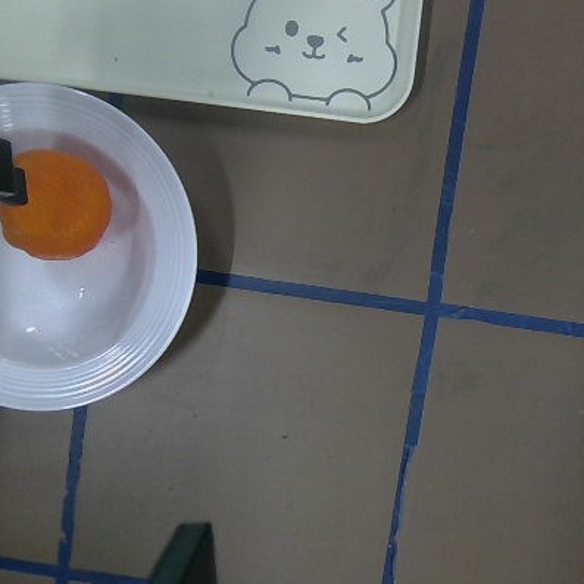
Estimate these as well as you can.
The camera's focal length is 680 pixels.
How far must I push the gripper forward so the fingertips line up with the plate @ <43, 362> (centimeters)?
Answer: 32.5
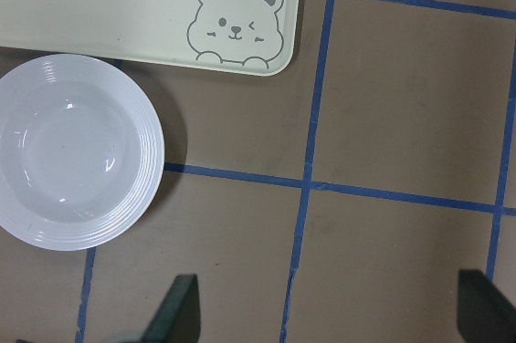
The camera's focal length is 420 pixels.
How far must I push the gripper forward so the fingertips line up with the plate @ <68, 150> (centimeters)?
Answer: 34.6
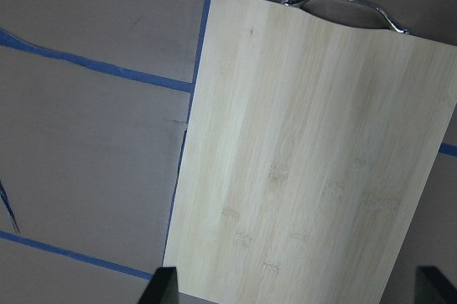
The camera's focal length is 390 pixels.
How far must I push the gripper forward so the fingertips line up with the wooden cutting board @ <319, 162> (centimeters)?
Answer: 22.9
